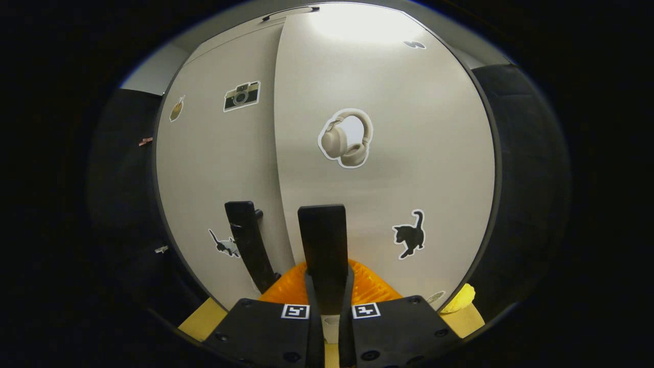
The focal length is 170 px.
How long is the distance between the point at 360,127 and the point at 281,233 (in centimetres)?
15.2

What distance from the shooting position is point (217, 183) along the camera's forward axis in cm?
17.9

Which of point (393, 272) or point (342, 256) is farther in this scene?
point (393, 272)

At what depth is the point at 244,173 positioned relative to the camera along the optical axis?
17.1 cm

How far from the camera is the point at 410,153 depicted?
12.5cm

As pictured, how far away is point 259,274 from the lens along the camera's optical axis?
0.486 feet

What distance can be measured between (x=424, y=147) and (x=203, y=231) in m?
0.318

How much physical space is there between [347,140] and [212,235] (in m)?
0.243

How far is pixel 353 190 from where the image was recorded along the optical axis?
0.134 meters

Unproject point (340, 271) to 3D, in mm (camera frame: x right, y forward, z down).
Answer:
(9, 107, 71)

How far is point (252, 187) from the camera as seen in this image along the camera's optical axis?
0.569 feet

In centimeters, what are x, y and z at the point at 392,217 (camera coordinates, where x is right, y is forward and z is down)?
(5.8, 13.6, 3.0)

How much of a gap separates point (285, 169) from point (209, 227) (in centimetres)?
17.8

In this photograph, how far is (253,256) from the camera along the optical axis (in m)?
0.144

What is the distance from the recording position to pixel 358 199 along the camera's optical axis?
135 millimetres

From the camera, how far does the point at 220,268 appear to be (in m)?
0.205

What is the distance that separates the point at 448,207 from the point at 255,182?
208mm

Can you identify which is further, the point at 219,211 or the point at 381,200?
the point at 219,211

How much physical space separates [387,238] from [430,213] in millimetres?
51

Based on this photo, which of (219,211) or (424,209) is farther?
(219,211)

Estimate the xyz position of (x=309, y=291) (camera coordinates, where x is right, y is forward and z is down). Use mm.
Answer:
(-12, 82, 73)
